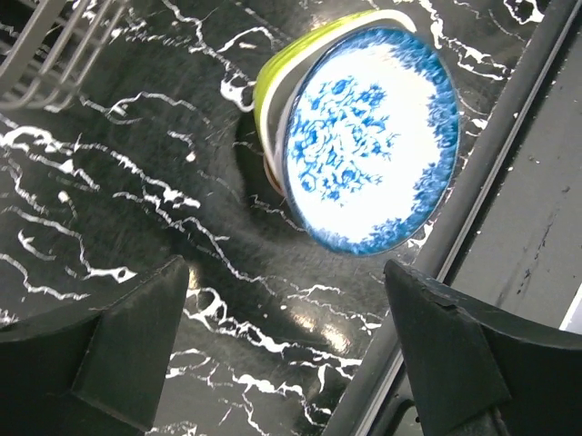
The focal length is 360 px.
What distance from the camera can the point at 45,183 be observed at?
0.782 ft

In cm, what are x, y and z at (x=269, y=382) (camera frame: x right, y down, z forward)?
(-1.8, 12.8, 27.9)

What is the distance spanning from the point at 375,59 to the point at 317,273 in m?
0.161

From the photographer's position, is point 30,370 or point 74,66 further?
point 74,66

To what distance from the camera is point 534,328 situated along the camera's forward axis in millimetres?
79

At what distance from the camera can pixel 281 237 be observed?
27.2cm

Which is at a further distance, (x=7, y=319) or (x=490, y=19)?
(x=490, y=19)

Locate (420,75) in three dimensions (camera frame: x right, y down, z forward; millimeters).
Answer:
(70, -80, 193)

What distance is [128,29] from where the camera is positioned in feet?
0.791

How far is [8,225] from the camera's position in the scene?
236 mm

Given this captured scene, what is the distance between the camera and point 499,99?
0.300m

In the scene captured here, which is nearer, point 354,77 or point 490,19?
point 354,77

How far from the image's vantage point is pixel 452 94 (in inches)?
7.88

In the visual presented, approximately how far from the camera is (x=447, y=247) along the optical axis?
0.304 meters

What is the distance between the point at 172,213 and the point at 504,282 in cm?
28.4

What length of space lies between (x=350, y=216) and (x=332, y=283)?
0.082m

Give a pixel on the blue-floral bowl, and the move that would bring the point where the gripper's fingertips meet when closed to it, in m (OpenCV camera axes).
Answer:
(368, 150), offset (0.048, -0.062, 0.064)
